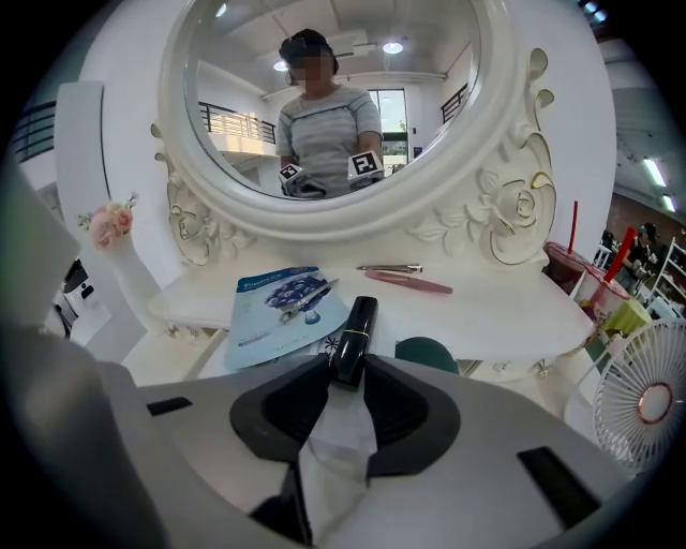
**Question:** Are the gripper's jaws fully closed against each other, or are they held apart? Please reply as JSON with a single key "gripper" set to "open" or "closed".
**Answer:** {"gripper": "open"}

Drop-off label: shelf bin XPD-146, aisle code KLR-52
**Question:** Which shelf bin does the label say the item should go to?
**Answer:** XPD-146

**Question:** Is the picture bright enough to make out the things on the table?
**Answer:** Yes, it's brightly lit

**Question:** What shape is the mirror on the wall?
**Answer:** Rounded, like an oval

**Question:** Is the dark green round lid near 427,352 less than 4 cm from the camera?
**Answer:** No.

